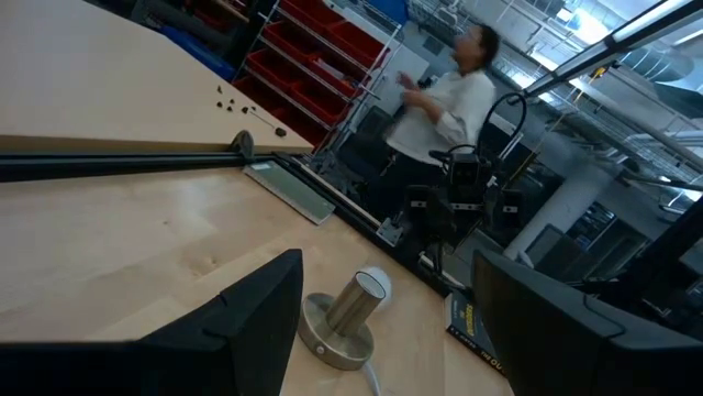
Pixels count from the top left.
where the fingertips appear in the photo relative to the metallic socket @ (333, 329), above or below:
Above
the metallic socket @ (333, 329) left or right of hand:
Left
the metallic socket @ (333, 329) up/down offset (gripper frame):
Down by 0.206 m
